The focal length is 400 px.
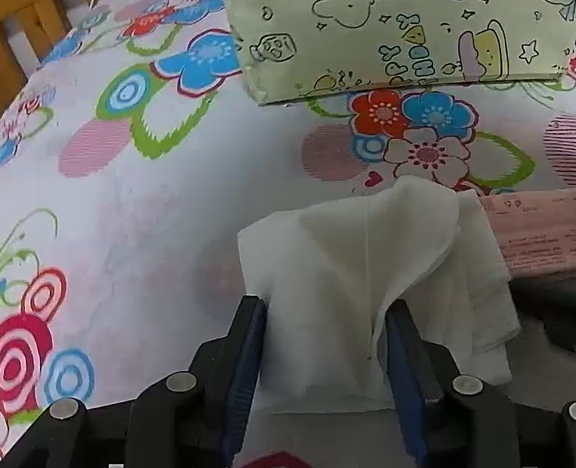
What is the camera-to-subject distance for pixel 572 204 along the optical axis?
0.13 meters

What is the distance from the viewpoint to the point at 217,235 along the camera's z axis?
0.17 m

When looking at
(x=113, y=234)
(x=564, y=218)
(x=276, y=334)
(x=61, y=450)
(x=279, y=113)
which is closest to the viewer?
(x=61, y=450)

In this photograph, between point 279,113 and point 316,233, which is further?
point 279,113

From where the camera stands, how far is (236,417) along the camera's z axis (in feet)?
0.26

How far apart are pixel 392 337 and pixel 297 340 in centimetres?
2.5

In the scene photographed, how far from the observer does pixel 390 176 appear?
6.67 inches

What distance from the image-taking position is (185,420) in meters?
0.07

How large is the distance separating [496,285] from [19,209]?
25.3 centimetres

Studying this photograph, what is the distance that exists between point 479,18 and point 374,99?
0.241 ft

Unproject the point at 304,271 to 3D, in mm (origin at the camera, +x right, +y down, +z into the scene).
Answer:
(5, 11, 114)

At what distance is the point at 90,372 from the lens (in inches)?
5.45

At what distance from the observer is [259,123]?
0.682 ft

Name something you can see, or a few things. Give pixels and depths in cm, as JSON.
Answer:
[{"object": "flowered tablecloth", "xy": [123, 207], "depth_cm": 18.8}, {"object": "white cloth", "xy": [366, 276], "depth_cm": 11.6}, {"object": "pink tissue pack", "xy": [556, 231], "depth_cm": 13.0}]

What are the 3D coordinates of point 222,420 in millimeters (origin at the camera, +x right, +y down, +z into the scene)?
(-14, 37, 73)

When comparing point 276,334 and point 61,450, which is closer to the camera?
point 61,450

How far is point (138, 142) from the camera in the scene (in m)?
0.22

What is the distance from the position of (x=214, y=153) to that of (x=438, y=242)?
126 mm
